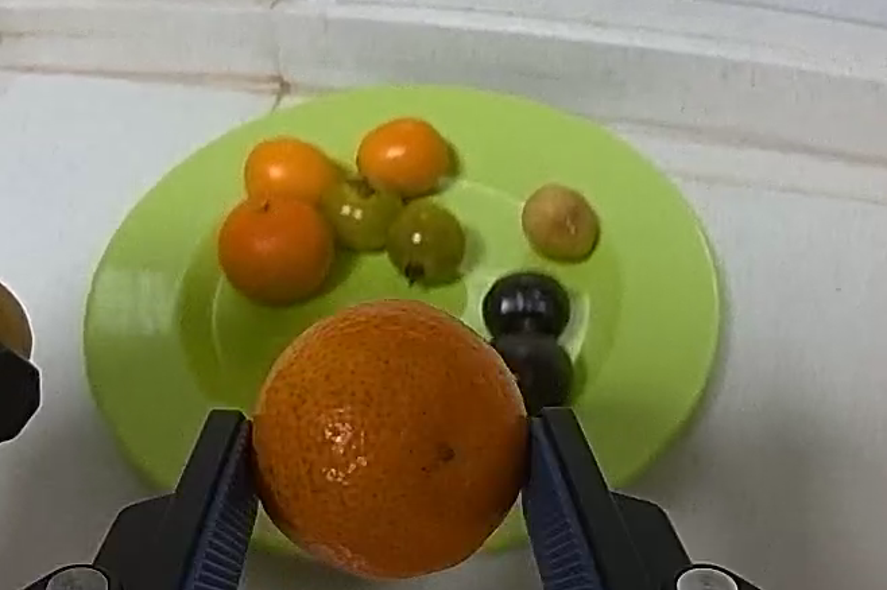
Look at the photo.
Hey, quick question: would the large orange located at x=388, y=426 be narrow enough for the gripper if the fingers open to 85 mm? (Y/N) Y
Is the green plate located at x=178, y=341 supposed to come closer to the camera or go farther from the camera to get to the large orange located at x=388, y=426? closer
The green plate located at x=178, y=341 stays where it is. Does the large orange located at x=388, y=426 need to be moved left or right to reach it? left
